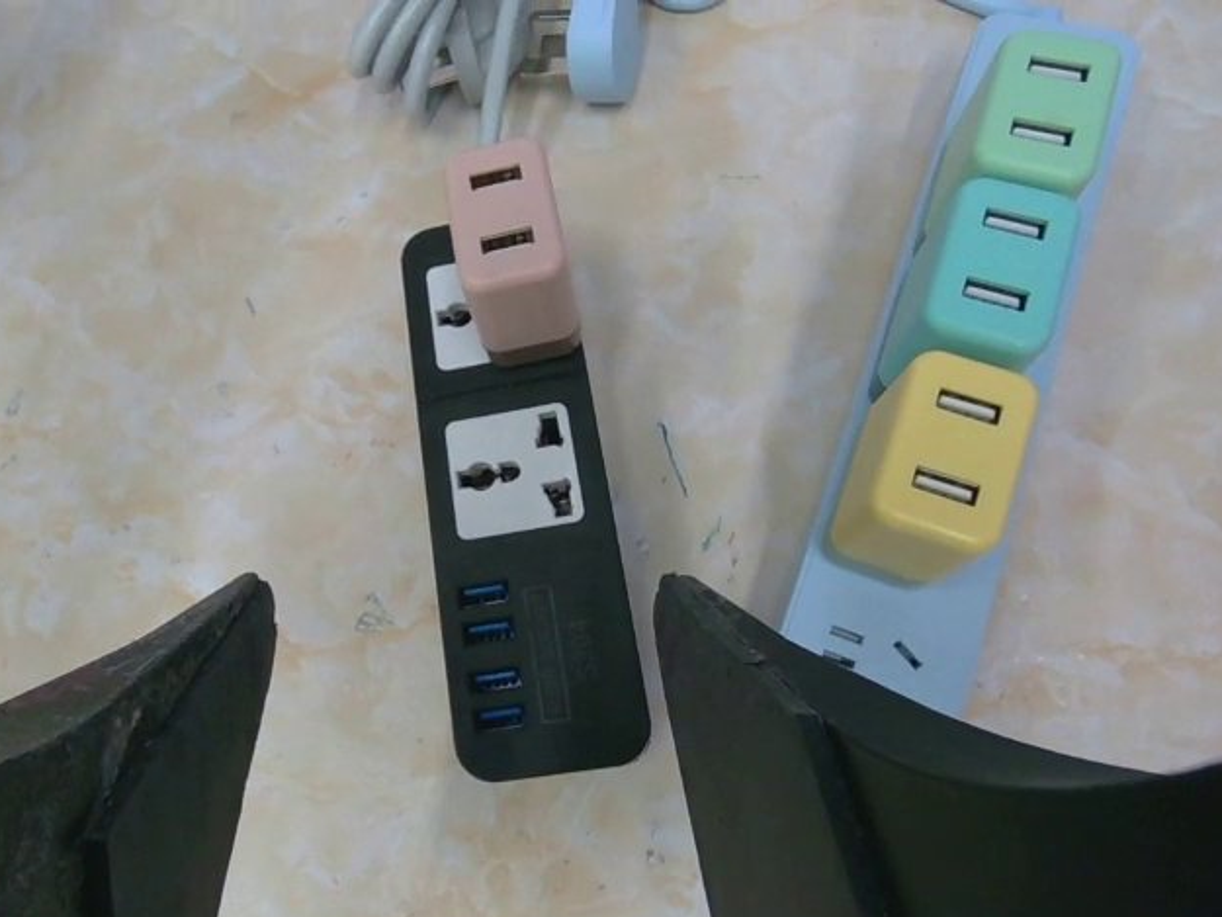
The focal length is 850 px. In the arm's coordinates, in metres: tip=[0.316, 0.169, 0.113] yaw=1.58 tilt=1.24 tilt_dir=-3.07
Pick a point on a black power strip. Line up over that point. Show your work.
Black power strip: pixel (546, 695)
Going straight down, the gripper lands at: (521, 652)
Error right in the image ≈ 0.007 m
Error up in the image ≈ -0.011 m
Image right, in the arm's axes = (cos(yaw), sin(yaw)) = (cos(1.58), sin(1.58)) = (-0.009, 1.000)
Image up, in the arm's axes = (-sin(yaw), cos(yaw)) = (-1.000, -0.009)
Move = error right × image right + error up × image up = 0.007 × (-0.009, 1.000) + (-0.011) × (-1.000, -0.009) = (0.011, 0.007) m
Goal = tip + move = (0.316, 0.169) + (0.011, 0.007) = (0.327, 0.176) m
Distance to move = √(0.011² + 0.007²) = 0.013 m
Lined up already (within 0.02 m)? 0.013 < 0.02, so yes
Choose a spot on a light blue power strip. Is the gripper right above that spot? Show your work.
Light blue power strip: pixel (898, 630)
Going straight down, the gripper lands at: (521, 652)
Error right in the image ≈ 0.091 m
Error up in the image ≈ 0.003 m
Image right, in the arm's axes = (cos(yaw), sin(yaw)) = (cos(1.58), sin(1.58)) = (-0.009, 1.000)
Image up, in the arm's axes = (-sin(yaw), cos(yaw)) = (-1.000, -0.009)
Move = error right × image right + error up × image up = 0.091 × (-0.009, 1.000) + 0.003 × (-1.000, -0.009) = (-0.004, 0.091) m
Goal = tip + move = (0.316, 0.169) + (-0.004, 0.091) = (0.312, 0.260) m
Distance to move = √((-0.004)² + 0.091²) = 0.091 m
Lined up (within 0.02 m)? 0.091 ≥ 0.02, so no
